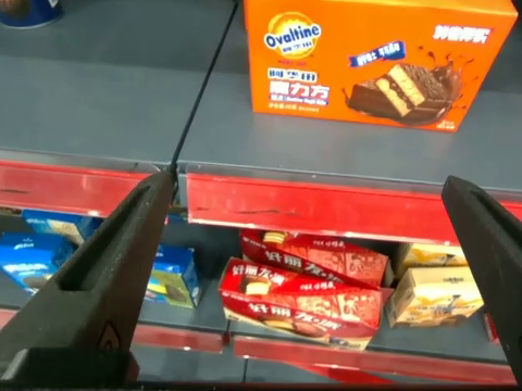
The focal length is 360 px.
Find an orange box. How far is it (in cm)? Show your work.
Position in the image: (381, 61)
Opposite edges: (250, 65), (489, 65)
Apparent span = 489 − 250 = 239 px
Actual span ≈ 16.7 cm
Depth = focal length × actual span ÷ apparent span = 360 × 16.7 ÷ 239 = 25.2 cm
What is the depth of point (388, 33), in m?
0.23
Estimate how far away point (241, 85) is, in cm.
32.6
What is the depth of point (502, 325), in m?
0.09
